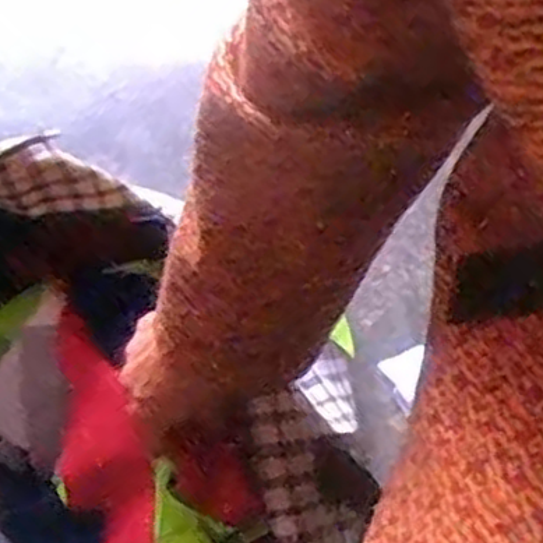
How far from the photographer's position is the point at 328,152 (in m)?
0.425

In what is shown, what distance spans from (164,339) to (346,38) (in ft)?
0.774

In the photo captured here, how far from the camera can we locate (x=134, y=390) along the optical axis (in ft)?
1.867

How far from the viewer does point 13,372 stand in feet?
2.185

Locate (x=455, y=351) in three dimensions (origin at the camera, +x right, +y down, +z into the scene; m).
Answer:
(0.072, 0.031, 0.369)

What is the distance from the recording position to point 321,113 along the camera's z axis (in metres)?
0.403

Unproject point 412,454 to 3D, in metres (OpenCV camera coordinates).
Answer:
(0.057, 0.074, 0.380)

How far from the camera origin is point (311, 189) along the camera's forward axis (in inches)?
17.69

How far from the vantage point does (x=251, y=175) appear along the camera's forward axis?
449 mm

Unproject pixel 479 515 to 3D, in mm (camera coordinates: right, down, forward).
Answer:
(69, 81, 311)

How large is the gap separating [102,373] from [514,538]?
41.7cm

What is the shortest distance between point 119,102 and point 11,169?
12.93 inches

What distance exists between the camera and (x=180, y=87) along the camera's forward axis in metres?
0.922

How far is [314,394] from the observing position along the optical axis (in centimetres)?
64.1

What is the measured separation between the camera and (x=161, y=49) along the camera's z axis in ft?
6.160
